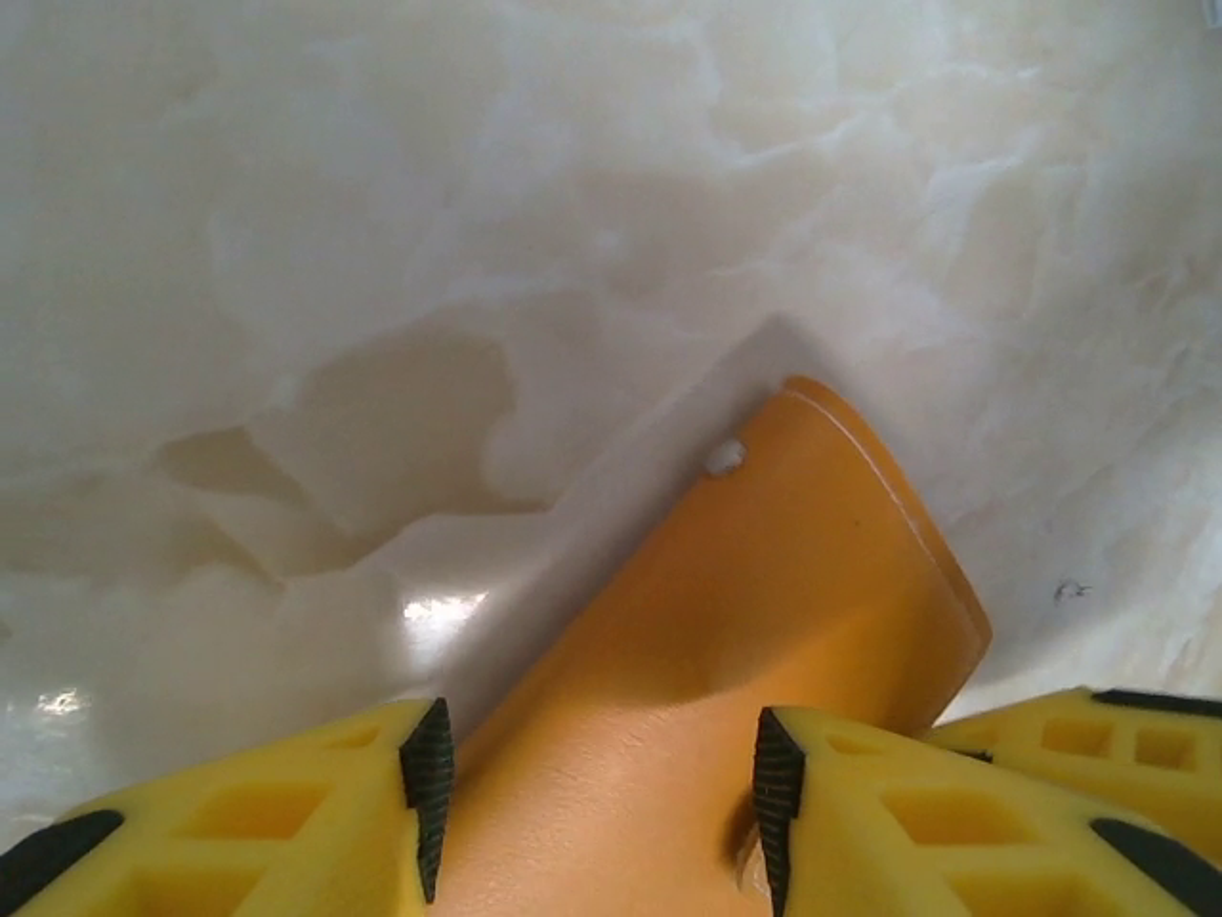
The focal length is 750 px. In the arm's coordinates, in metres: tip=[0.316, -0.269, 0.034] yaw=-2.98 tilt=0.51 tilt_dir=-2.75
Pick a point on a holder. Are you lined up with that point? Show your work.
Holder: pixel (764, 595)
Spot straight below the gripper: (579, 708)
Offset right in the picture ≈ 0.027 m
Offset up in the picture ≈ 0.012 m
Picture right, in the arm's axes = (cos(yaw), sin(yaw)) = (cos(-2.98), sin(-2.98)) = (-0.987, -0.161)
Picture up, in the arm's axes = (-sin(yaw), cos(yaw)) = (0.161, -0.987)
Move = offset right × picture right + offset up × picture up = 0.027 × (-0.987, -0.161) + 0.012 × (0.161, -0.987) = (-0.025, -0.016) m
Goal = tip + move = (0.316, -0.269) + (-0.025, -0.016) = (0.291, -0.285) m
Distance to move = √((-0.025)² + (-0.016)²) = 0.030 m
Lined up (within 0.02 m)? 0.030 ≥ 0.02, so no
